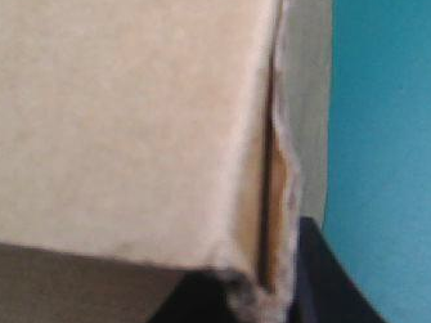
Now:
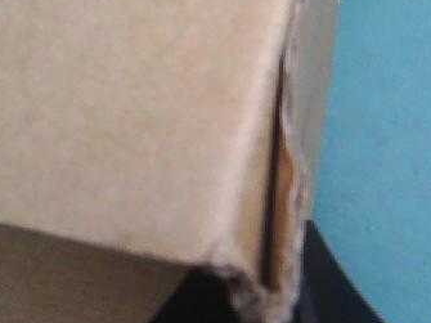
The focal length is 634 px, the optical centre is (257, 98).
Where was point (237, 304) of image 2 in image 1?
on the gripper
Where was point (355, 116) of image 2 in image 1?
out of view
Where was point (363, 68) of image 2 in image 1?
out of view
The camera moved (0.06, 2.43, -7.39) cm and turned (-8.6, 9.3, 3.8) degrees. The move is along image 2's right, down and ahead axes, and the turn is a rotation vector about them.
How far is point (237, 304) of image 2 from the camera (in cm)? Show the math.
In image 1: it moves with the camera, so can't triangulate
Depth by eye ≈ 8.9 cm
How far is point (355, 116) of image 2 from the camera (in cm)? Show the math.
In image 1: out of view, so can't triangulate
Depth by eye ≈ 32.4 cm
